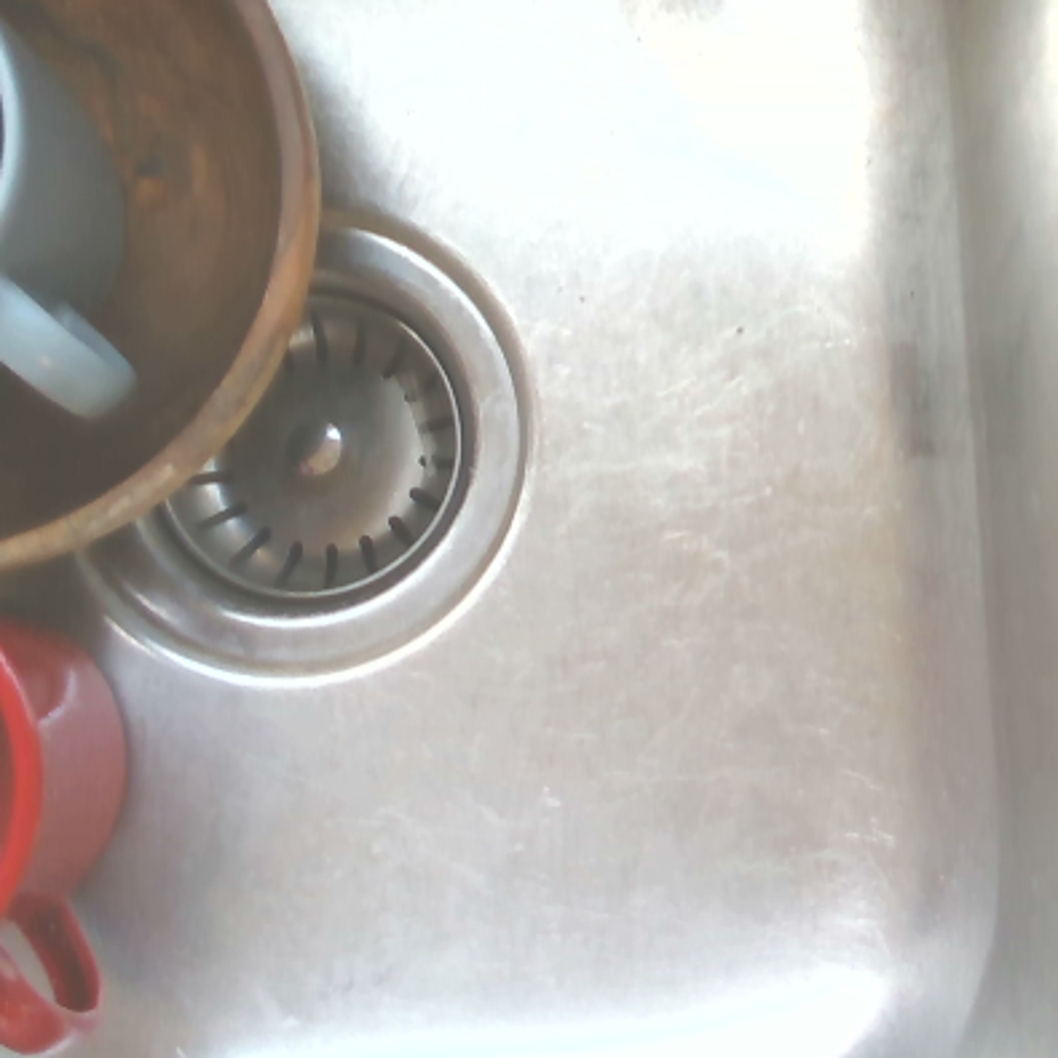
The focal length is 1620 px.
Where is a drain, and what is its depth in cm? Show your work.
Location: (328, 491)
Opposite edges: (254, 590), (425, 346)
Apparent size = √((425 − 254)² + (590 − 346)²) = 298 px
Actual size ≈ 7.2 cm
Distance from the camera = focal length × actual size / apparent size = 1620 × 7.2 / 298 = 39.1 cm
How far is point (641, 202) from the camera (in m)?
0.405
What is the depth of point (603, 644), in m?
0.395
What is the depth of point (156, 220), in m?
0.391
